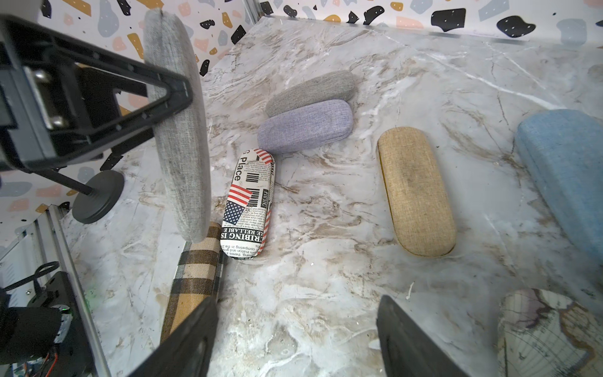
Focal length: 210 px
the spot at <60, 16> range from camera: 40.1 cm
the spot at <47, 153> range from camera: 10.5 cm
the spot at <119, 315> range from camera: 31.5 cm
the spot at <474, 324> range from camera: 19.9 cm
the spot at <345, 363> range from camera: 21.3 cm
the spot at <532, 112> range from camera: 27.3 cm
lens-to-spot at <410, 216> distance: 22.7 cm
